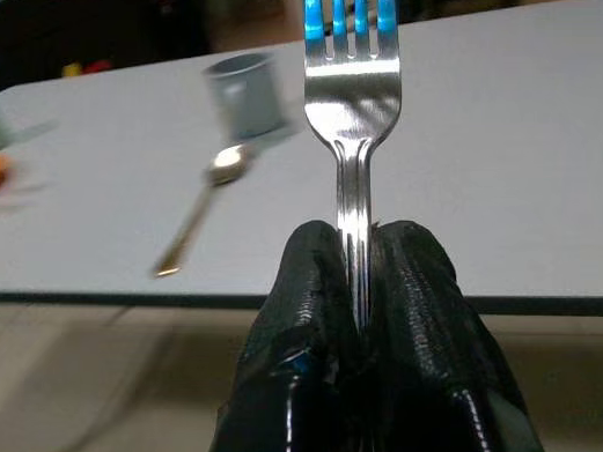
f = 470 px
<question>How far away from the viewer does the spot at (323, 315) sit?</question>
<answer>The depth is 2.7 in.</answer>
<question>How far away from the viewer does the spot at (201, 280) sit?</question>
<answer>The depth is 13.5 in.</answer>
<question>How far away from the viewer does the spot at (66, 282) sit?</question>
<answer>The depth is 15.1 in.</answer>
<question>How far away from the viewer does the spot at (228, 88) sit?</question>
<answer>The depth is 19.3 in.</answer>
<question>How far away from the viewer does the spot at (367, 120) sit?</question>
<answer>The depth is 4.6 in.</answer>
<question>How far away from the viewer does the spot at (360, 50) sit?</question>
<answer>The depth is 4.8 in.</answer>
